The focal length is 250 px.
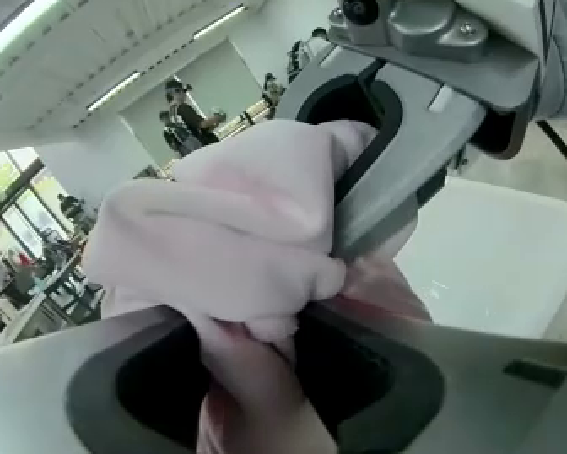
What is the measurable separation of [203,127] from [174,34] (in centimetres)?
266.0

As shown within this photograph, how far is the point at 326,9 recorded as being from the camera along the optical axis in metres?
3.481

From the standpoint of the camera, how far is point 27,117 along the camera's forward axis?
2.546 metres

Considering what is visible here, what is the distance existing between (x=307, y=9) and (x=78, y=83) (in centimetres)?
437.4

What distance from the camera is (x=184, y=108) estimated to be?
2.202 m

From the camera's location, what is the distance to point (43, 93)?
7.738 feet

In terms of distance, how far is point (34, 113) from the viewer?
2.633m

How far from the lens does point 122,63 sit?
10.504 ft

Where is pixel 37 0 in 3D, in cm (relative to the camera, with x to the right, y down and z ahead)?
(-164.6, -146.3, 81.1)

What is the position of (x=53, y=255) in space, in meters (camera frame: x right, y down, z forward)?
(-2.635, 0.457, 2.316)

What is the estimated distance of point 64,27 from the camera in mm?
1565

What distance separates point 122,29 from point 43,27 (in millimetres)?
1378

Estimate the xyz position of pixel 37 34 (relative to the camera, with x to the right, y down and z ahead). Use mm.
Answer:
(-2402, -1799, 1356)

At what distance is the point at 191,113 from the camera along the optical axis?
2.241 meters

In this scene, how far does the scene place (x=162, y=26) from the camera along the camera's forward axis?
3.125 m

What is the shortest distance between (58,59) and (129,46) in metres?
1.413
